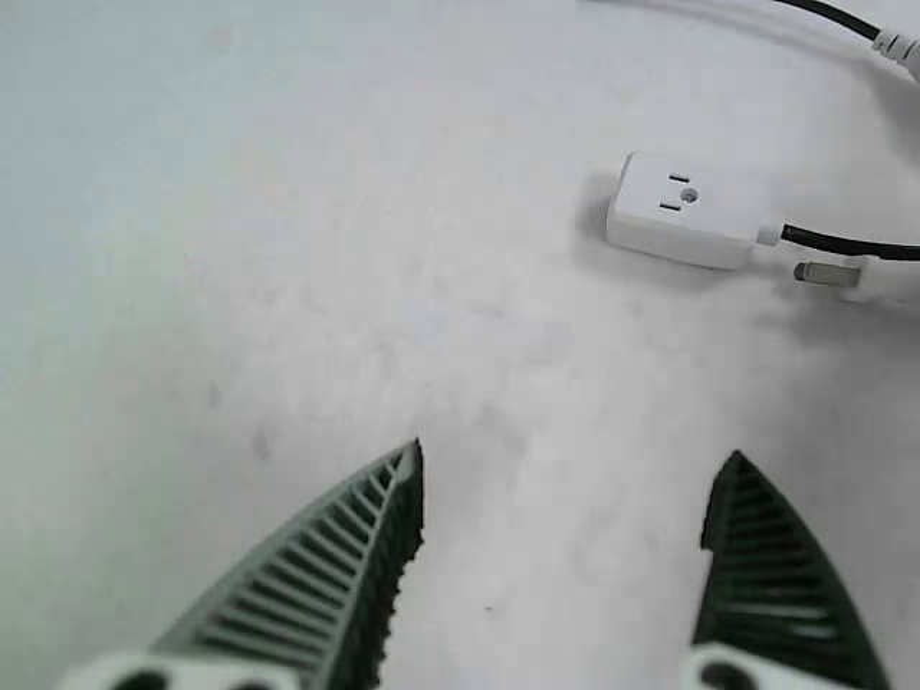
What is the real-world size of the plug located at (695, 214) at its longest? Use m. close to 0.055 m
Before I pick it up, is the plug located at (695, 214) wider than 0.02 m? yep
What is the distance between the camera and the plug located at (695, 214)? Use m. About 0.216 m.
